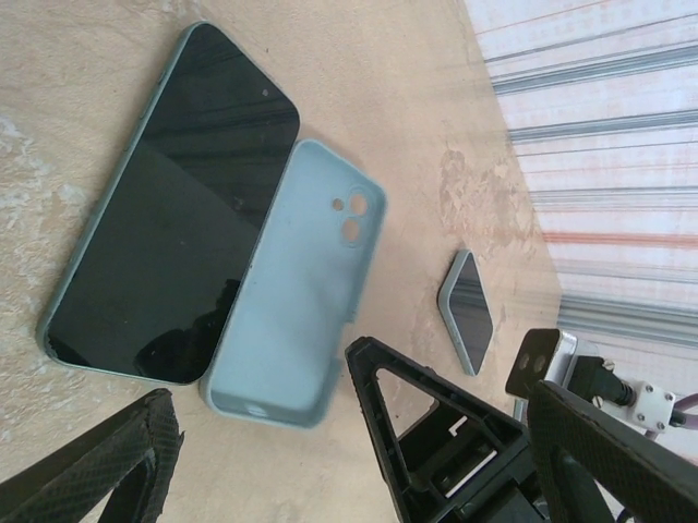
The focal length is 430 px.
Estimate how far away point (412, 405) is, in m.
0.382
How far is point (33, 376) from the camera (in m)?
0.145
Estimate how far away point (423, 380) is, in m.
0.206
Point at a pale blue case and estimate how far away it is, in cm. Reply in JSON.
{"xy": [273, 373], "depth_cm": 23.5}
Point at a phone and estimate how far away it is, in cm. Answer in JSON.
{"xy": [142, 302], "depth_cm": 16.6}
